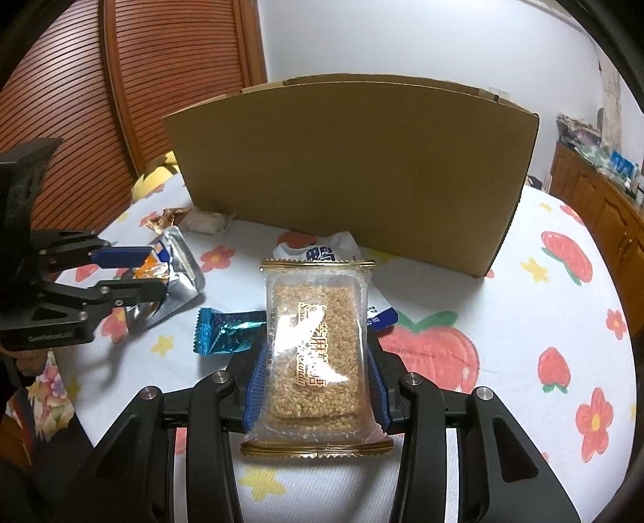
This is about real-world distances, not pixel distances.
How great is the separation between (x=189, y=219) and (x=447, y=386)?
0.26 m

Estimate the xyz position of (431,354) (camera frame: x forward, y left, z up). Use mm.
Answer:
(122, -65, -49)

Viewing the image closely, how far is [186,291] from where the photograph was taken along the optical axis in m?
0.16

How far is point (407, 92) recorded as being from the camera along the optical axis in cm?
9.5

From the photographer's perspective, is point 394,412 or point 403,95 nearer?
point 394,412

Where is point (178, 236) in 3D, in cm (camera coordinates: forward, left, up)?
(16.9, 10.6, 2.3)

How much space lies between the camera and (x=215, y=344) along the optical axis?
12.0 centimetres

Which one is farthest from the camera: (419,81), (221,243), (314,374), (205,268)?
(419,81)

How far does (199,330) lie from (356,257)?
10.9 centimetres

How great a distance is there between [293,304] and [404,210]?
9.2 centimetres

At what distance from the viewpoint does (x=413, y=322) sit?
5.44 inches

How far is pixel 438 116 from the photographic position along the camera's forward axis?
0.10 metres

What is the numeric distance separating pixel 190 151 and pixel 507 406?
12.19 inches

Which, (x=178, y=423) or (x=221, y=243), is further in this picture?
(x=221, y=243)

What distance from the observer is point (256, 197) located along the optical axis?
7.95 inches

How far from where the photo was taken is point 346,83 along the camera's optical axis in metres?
0.10

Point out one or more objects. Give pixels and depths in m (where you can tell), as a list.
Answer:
- clear sesame candy pack (316, 354)
- flowered tablecloth (503, 314): 0.130 m

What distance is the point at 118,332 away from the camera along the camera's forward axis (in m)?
0.15
